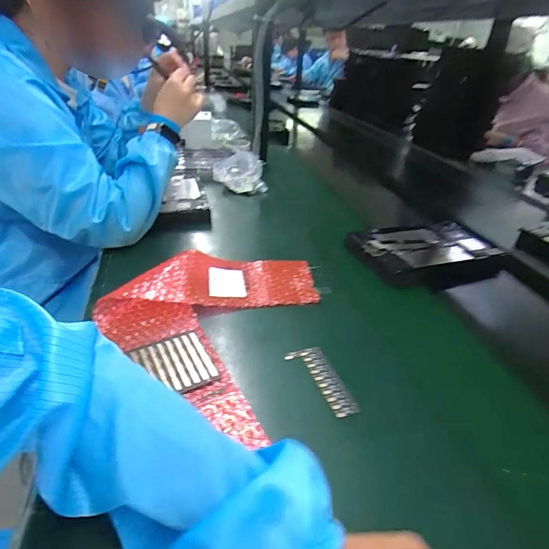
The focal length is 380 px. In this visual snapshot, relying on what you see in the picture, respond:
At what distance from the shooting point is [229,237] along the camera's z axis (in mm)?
922

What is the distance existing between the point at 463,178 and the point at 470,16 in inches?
17.33

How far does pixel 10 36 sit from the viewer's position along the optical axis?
611 millimetres

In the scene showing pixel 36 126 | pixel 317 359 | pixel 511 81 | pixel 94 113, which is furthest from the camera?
pixel 511 81

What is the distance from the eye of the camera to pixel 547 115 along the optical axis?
4.763 ft

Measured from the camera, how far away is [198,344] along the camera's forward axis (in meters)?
0.453

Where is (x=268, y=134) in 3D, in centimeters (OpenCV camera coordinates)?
(-2.3, -53.8, 146.1)

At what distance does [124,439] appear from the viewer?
0.775ft

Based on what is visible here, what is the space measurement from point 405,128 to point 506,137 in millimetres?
447

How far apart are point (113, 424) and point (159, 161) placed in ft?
1.675

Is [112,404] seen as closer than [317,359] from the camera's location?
Yes

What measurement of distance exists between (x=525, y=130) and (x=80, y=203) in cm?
166.4

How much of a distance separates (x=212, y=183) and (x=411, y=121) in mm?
1239

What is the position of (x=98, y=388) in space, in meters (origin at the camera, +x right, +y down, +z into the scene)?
(-0.116, 0.076, 0.251)

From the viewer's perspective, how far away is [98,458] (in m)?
0.245

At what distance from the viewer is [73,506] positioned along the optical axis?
26.8 cm

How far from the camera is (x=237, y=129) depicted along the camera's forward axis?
1360mm

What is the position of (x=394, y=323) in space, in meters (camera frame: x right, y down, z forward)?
(0.168, 0.069, 0.530)

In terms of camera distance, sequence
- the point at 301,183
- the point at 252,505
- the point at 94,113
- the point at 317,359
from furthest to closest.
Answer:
the point at 301,183, the point at 94,113, the point at 317,359, the point at 252,505

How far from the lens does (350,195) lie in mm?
1735

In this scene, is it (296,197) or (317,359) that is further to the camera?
(296,197)

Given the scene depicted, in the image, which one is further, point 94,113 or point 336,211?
point 336,211

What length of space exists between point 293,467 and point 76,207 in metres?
0.520
